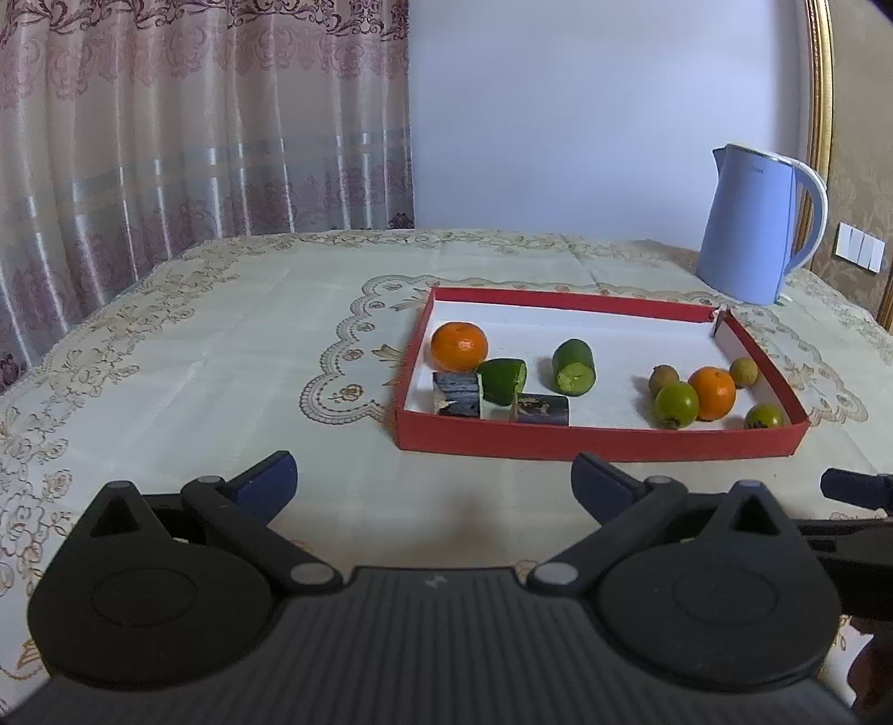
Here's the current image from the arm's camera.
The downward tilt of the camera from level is 33°.
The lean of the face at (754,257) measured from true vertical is 8°.
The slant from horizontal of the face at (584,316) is 72°.
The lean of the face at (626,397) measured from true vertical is 89°.
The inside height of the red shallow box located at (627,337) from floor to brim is 3.1 cm.
